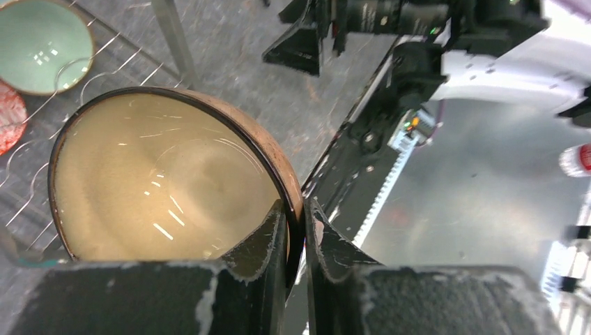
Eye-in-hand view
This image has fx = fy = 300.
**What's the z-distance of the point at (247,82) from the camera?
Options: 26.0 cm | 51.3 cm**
51.3 cm

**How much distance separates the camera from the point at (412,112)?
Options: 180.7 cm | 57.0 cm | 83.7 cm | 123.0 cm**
57.0 cm

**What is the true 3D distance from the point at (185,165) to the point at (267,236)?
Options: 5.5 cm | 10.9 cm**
10.9 cm

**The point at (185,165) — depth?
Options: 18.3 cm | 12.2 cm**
18.3 cm

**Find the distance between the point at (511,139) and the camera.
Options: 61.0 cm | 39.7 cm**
61.0 cm

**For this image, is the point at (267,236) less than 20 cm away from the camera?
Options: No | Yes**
Yes

